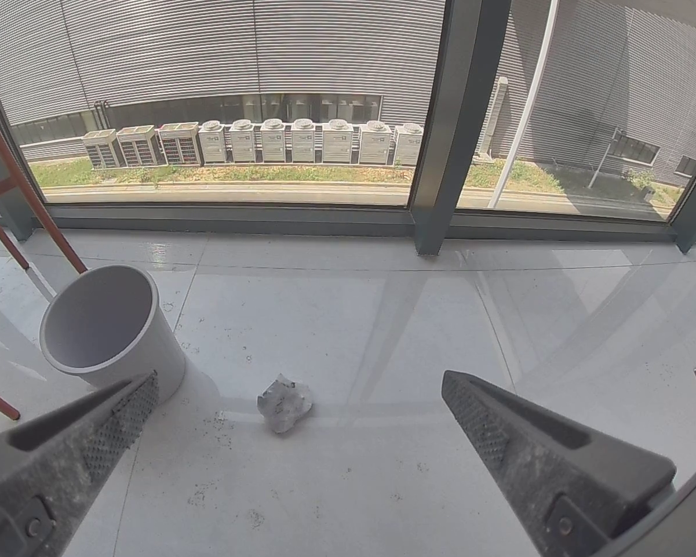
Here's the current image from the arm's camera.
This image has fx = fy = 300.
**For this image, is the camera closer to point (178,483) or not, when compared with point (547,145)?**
yes

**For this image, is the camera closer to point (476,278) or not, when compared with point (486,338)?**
no

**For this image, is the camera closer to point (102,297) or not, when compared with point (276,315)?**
yes

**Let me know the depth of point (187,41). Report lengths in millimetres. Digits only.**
523

